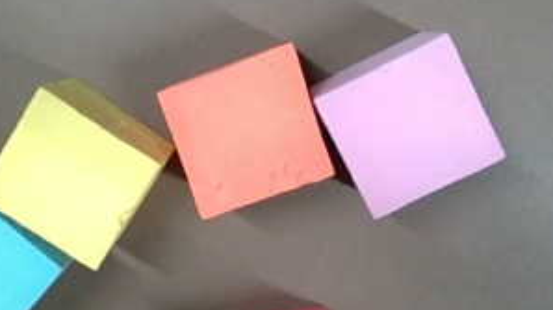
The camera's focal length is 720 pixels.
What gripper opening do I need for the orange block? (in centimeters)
6.1 cm
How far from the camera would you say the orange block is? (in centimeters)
31.0 cm
